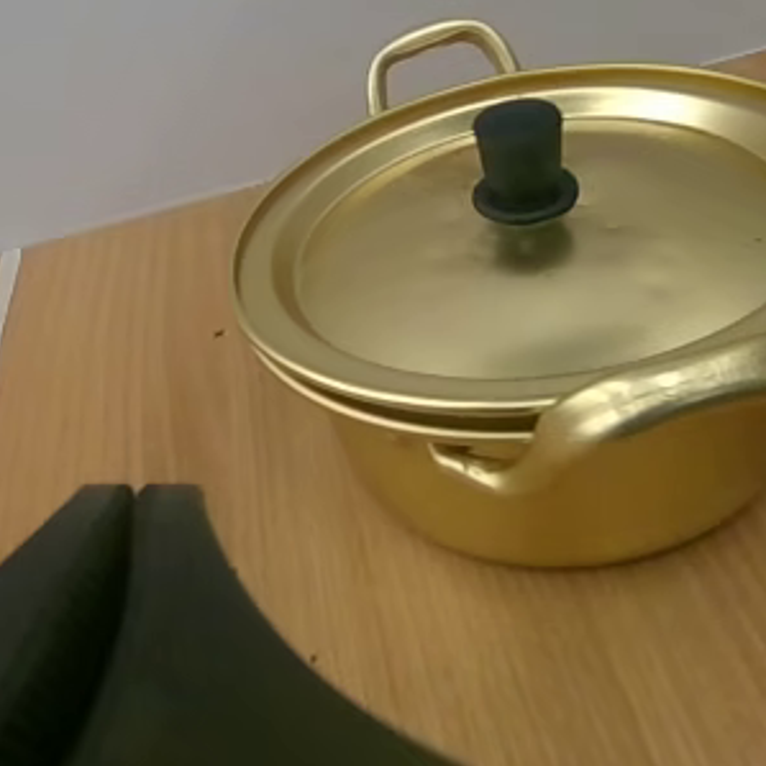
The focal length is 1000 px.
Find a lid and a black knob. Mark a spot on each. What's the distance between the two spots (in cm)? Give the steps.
Lid: pixel (423, 267), depth: about 26.2 cm
Black knob: pixel (526, 188), depth: about 26.0 cm
Gap across the image: about 3.4 cm
Depth gap = 26.2 - 26.0 = 0.2 cm
Straight-line distance = sqrt(gap across the image^2 + depth gap^2) = sqrt(3.4^2 + 0.2^2) = 3.4 cm
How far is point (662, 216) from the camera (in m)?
0.252
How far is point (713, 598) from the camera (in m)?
0.241
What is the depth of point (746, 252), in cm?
23.2
